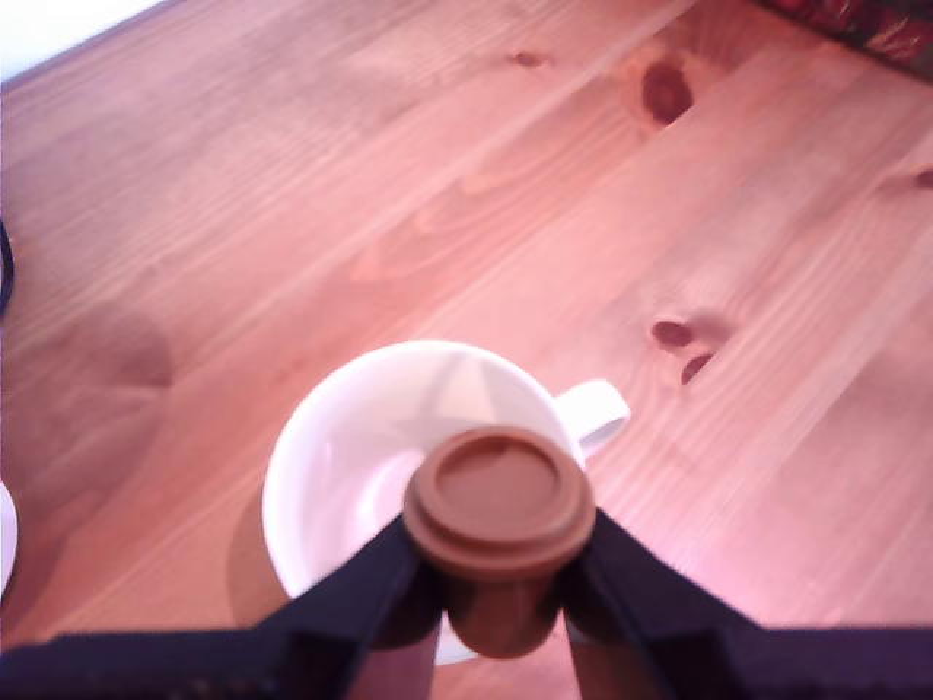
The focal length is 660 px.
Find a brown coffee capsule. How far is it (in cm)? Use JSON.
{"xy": [500, 509], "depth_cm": 9.9}
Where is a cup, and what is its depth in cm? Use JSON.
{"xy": [354, 441], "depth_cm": 20.1}
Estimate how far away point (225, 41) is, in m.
0.33
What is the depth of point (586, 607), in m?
0.10
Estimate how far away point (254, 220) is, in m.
0.29
